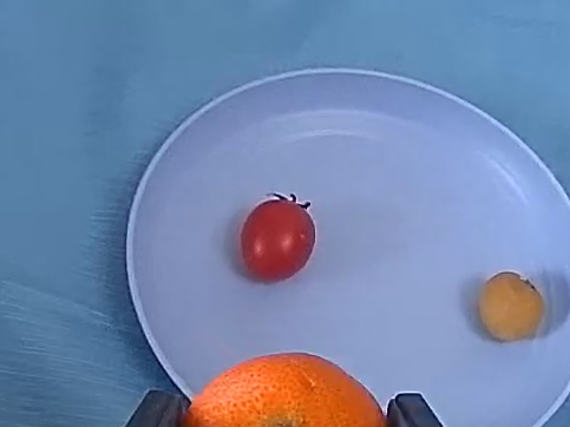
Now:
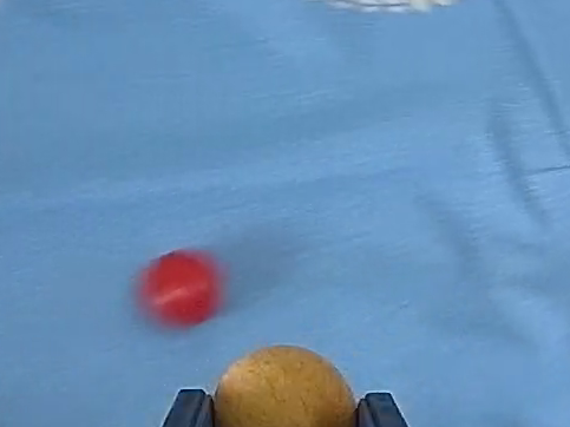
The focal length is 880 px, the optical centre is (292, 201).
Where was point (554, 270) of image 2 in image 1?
out of view
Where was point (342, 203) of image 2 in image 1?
out of view
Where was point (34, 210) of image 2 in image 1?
out of view
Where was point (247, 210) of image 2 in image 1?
out of view
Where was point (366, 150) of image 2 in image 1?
out of view
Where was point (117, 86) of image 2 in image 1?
out of view
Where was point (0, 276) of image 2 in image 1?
out of view
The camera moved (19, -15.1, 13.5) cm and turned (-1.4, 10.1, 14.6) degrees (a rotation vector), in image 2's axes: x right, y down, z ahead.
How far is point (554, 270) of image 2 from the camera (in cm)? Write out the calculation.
Same point in image 1: out of view, so can't triangulate
Depth by eye ≈ 38.2 cm
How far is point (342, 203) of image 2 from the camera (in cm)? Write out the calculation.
Same point in image 1: out of view, so can't triangulate
Depth by eye ≈ 38.9 cm
